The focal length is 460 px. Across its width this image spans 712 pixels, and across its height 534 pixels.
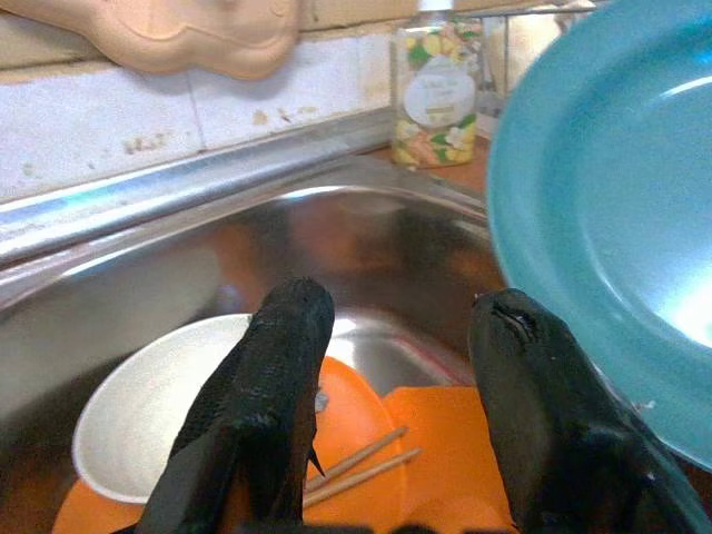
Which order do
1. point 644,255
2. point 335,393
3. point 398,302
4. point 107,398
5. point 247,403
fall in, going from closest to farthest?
point 247,403 → point 644,255 → point 107,398 → point 335,393 → point 398,302

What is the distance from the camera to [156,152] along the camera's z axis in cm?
38.7

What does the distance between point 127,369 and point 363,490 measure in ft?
0.62

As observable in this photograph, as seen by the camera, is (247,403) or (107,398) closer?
(247,403)

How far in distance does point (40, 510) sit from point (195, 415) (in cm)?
30.2

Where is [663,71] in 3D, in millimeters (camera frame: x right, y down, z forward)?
(137, -89, 200)

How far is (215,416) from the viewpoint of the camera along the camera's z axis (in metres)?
0.06

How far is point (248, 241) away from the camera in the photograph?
36.8 centimetres

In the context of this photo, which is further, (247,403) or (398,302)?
(398,302)

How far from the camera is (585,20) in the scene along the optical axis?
0.662ft

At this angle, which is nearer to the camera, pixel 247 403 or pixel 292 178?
pixel 247 403

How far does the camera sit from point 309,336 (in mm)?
80

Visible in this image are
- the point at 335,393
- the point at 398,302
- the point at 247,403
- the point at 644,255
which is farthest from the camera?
the point at 398,302

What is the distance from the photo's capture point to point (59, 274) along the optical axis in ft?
0.97

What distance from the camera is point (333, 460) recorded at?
0.32m

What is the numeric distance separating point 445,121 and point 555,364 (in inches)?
14.50

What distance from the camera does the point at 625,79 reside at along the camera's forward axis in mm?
202

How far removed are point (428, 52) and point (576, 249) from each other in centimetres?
25.3

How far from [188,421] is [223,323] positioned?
0.31m

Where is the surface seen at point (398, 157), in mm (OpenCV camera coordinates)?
(37, -107, 429)

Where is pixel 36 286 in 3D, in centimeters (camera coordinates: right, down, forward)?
(-20.8, 1.1, 28.7)

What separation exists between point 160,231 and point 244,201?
0.224 feet

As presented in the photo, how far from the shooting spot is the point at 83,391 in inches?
12.25
